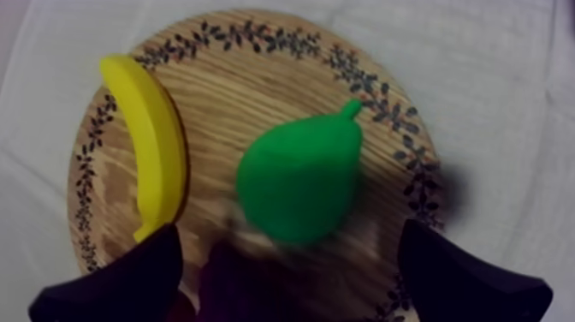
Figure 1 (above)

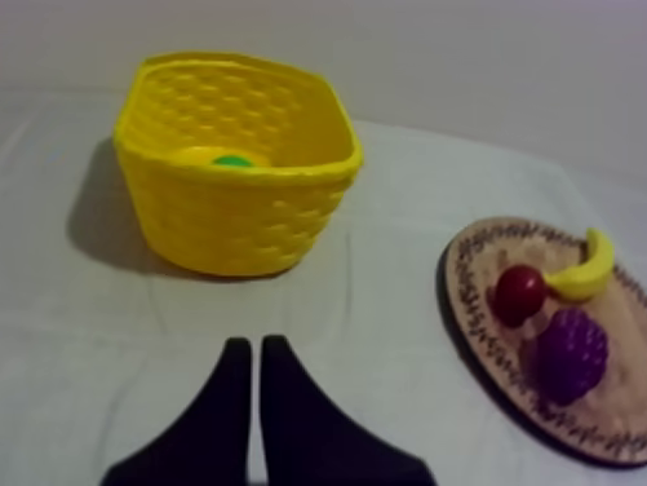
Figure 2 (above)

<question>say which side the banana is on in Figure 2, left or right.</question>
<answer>Right.</answer>
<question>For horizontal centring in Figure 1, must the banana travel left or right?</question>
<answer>Right.</answer>
